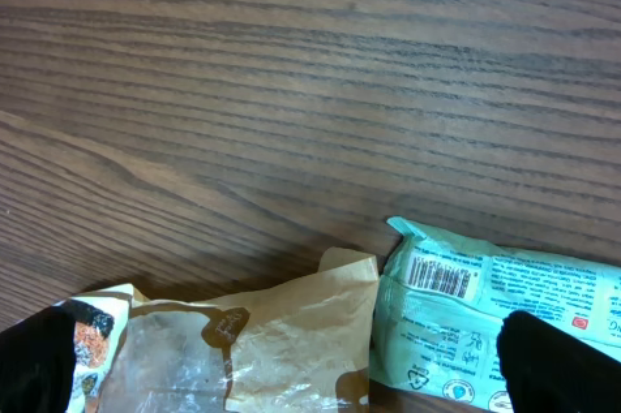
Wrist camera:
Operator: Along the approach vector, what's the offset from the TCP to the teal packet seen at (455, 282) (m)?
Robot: 0.073 m
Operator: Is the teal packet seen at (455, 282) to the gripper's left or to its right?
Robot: right
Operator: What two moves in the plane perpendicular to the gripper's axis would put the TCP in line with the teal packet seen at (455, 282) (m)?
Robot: right 0.067 m / down 0.044 m
